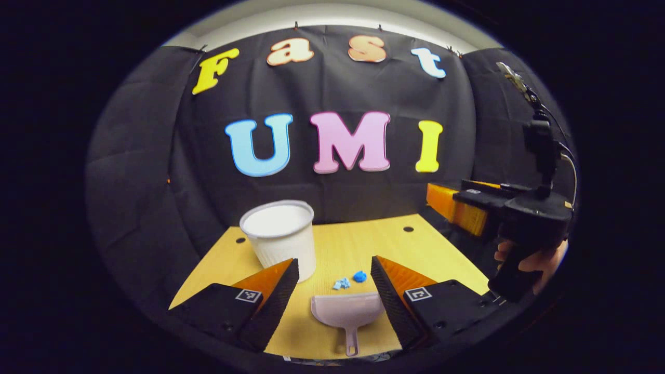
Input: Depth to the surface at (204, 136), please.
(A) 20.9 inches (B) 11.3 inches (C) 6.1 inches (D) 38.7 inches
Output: (A) 20.9 inches
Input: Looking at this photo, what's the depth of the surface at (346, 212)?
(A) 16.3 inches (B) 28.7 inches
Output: (B) 28.7 inches
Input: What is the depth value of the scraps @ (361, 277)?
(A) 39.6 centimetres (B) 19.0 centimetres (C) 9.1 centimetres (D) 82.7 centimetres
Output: (A) 39.6 centimetres
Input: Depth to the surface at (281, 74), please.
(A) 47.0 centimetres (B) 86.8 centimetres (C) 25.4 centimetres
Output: (A) 47.0 centimetres
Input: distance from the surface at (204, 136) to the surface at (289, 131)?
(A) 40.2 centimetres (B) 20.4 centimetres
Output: (A) 40.2 centimetres
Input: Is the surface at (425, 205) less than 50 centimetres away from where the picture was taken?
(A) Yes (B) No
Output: (B) No
